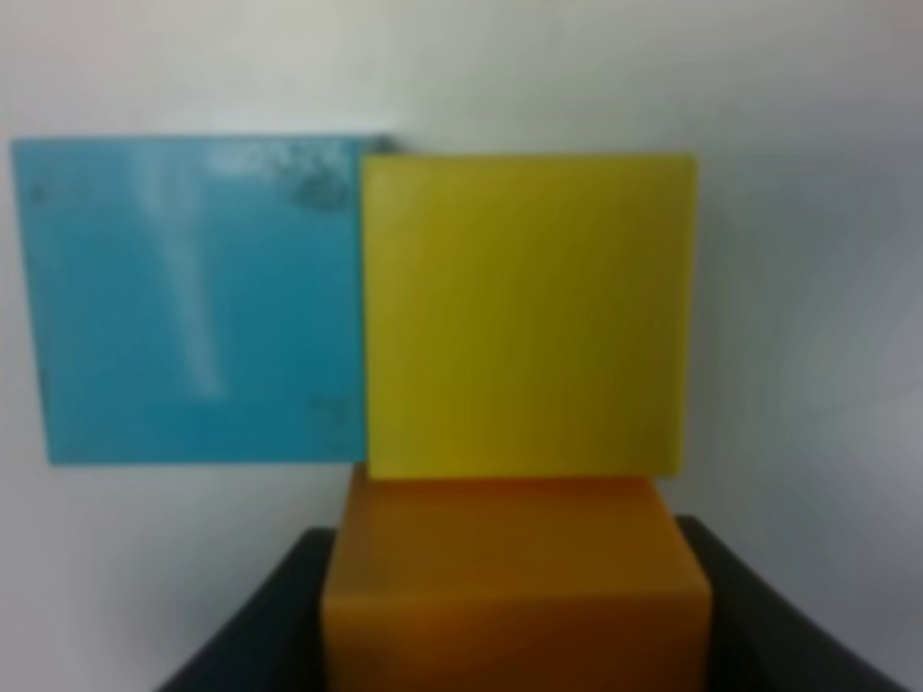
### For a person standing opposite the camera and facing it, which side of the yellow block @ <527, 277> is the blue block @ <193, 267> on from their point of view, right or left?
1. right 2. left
1. right

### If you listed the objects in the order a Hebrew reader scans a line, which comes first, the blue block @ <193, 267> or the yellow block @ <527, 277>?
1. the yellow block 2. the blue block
1. the yellow block

